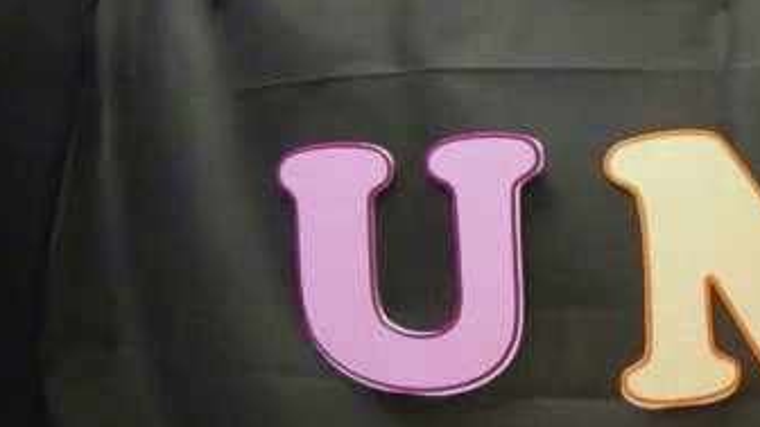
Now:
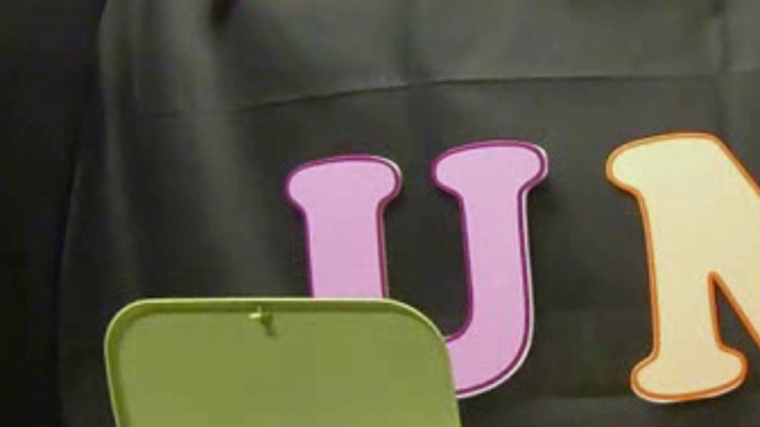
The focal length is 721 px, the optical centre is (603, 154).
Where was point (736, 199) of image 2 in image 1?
[737, 200]
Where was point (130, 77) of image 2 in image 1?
[125, 58]
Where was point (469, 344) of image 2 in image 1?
[456, 340]
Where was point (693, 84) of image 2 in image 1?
[697, 80]
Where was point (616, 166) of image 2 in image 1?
[614, 161]
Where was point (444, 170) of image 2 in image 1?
[437, 160]
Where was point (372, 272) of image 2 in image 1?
[361, 263]
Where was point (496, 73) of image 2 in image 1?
[495, 62]
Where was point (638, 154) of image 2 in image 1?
[638, 150]
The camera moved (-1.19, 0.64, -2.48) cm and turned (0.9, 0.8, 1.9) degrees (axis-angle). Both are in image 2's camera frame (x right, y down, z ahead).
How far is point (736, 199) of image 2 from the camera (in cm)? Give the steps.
In image 1: (737, 200)
Lens distortion: too large to triangulate
Depth by eye: about 71.3 cm
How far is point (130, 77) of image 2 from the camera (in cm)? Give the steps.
In image 1: (125, 58)
Lens distortion: too large to triangulate
Depth by eye: about 80.8 cm
